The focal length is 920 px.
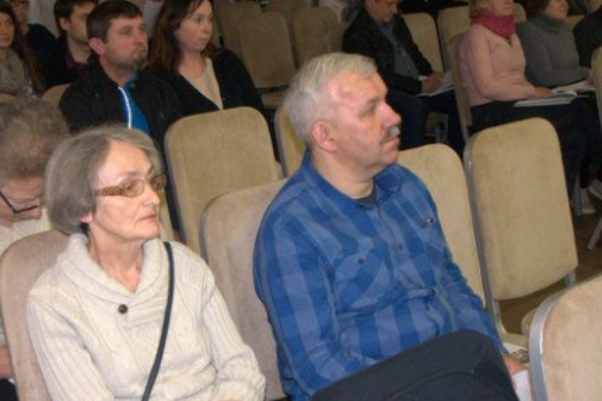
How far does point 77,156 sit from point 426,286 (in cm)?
83

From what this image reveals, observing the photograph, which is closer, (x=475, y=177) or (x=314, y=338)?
(x=314, y=338)

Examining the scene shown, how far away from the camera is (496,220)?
2.62 meters

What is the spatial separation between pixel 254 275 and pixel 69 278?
1.60 feet

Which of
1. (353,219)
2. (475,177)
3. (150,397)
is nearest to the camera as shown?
(150,397)

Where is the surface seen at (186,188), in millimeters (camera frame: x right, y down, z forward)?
(-376, -39, 3004)

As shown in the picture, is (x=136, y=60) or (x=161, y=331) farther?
(x=136, y=60)

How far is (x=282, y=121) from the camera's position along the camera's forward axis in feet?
10.4

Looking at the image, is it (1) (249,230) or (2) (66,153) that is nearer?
(2) (66,153)

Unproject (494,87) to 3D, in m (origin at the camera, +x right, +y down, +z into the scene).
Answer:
(1.02, -0.59, 4.85)

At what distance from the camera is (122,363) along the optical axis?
1.68 m

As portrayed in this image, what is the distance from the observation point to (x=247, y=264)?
2.14 m

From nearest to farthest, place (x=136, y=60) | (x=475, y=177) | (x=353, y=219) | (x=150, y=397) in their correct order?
(x=150, y=397) < (x=353, y=219) < (x=475, y=177) < (x=136, y=60)

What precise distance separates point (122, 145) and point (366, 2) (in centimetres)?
385

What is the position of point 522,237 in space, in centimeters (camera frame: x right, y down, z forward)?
(64, 11, 267)

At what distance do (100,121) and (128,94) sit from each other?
17 cm

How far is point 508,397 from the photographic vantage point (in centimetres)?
124

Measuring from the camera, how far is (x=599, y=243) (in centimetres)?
469

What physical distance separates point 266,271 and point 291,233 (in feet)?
0.32

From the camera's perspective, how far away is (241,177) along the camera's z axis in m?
3.12

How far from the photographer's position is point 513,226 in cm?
265

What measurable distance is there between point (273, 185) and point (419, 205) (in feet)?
1.16

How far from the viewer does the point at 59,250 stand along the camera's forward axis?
1835 millimetres
